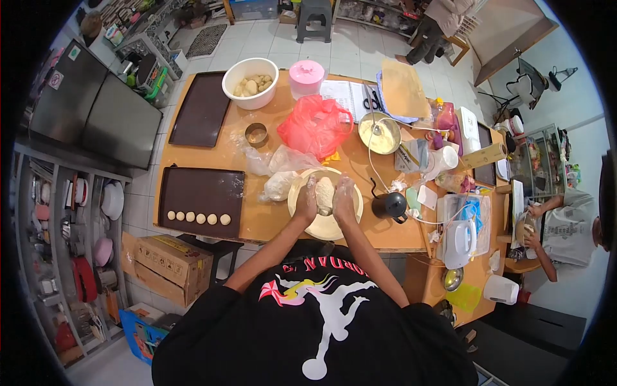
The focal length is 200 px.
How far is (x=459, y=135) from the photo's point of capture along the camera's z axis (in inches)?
28.00

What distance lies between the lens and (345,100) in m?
0.72

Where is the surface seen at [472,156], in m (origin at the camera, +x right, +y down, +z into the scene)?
(0.670, -0.183, 0.619)

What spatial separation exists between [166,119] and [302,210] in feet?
5.91

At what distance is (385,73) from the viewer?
69.8cm

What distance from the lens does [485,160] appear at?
56.1 cm

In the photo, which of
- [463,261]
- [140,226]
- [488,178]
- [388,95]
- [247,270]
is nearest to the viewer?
[247,270]

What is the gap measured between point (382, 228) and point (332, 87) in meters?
0.61

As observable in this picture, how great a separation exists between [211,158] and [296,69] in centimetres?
44.8

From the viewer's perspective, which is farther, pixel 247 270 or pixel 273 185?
pixel 273 185

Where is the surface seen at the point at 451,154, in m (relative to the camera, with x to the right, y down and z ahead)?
(0.526, -0.175, 0.604)

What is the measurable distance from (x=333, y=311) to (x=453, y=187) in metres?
0.69

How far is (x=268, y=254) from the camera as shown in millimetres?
415

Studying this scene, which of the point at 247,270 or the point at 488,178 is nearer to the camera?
the point at 247,270

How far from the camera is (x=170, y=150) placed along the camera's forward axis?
2.153ft

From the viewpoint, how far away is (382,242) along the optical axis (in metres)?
0.70

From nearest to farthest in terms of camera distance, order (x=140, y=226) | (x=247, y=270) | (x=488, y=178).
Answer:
(x=247, y=270), (x=488, y=178), (x=140, y=226)

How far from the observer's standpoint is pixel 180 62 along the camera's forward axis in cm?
129.5

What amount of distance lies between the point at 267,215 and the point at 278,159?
0.20 metres

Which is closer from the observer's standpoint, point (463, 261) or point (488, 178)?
point (463, 261)

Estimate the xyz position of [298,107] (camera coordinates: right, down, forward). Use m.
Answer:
(-0.050, -0.309, 0.607)

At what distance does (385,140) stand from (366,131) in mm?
81

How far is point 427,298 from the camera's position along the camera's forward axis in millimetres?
695
